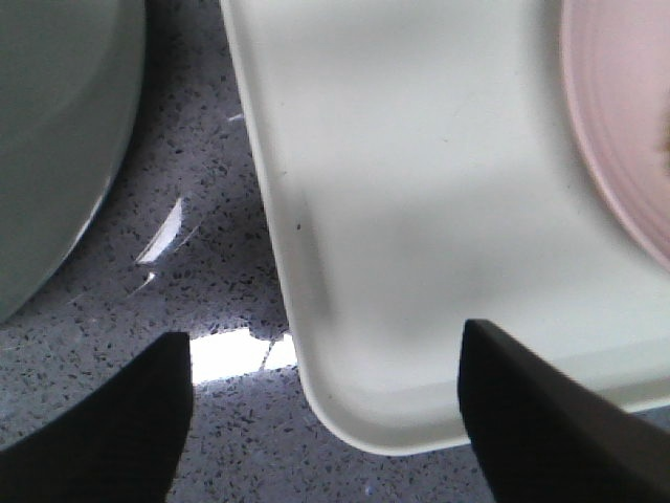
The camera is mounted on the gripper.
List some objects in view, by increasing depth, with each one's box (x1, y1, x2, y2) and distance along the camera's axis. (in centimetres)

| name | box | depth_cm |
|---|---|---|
| pink bowl | [561, 0, 670, 269] | 18.4 |
| white plastic tray | [222, 0, 670, 454] | 19.6 |

